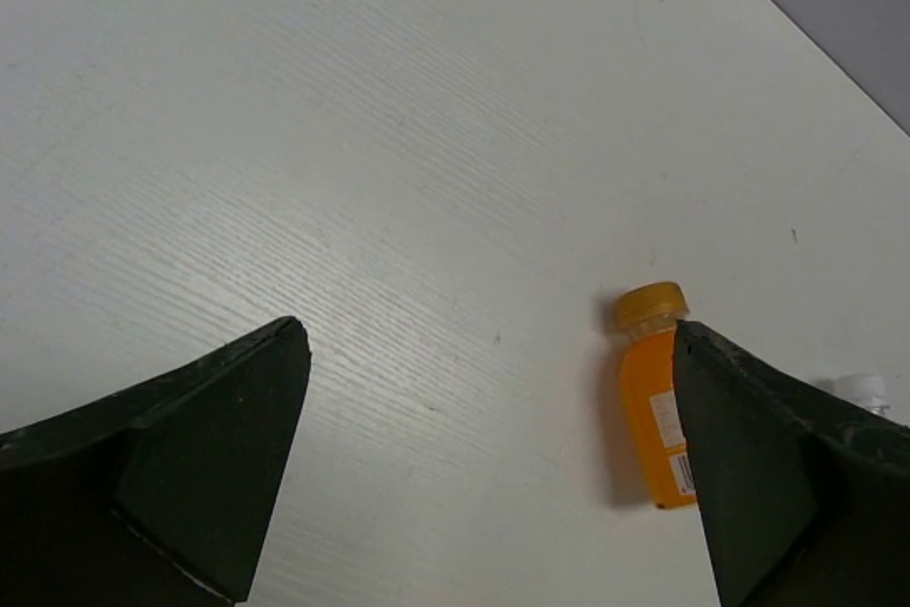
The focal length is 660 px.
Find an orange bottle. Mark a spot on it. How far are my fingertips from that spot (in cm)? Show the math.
Where the fingertips would meet: at (487, 334), depth ≈ 14.9 cm
Orange bottle: at (648, 313), depth ≈ 36.4 cm
Forward = object depth - fingertip depth = 36.4 - 14.9 = 21.5 cm
Right of the fingertips ≈ 8.1 cm
Down from the fingertips ≈ 1.3 cm
Total distance = sqrt(forward^2 + right^2 + down^2) = sqrt(21.5^2 + 8.1^2 + 1.3^2) = 23.0 cm
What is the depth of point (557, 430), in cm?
36.2
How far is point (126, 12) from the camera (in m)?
0.295
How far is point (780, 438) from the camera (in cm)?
8.8
